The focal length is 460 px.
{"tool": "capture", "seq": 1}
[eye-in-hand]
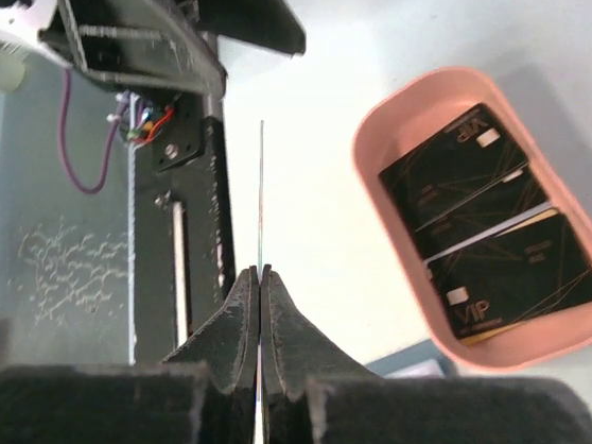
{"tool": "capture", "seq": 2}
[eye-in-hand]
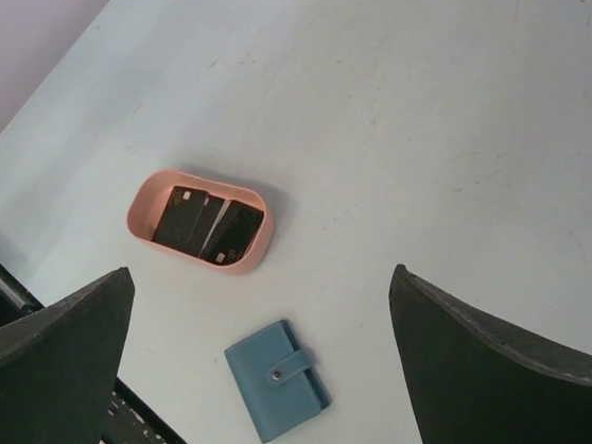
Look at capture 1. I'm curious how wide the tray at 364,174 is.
Around 4.2 inches across.
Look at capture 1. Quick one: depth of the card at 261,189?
Maybe 16.6 inches.
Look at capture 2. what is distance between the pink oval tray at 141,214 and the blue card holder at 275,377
Somewhere around 11.0 inches.
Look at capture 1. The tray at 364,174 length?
Around 7.5 inches, longest side.
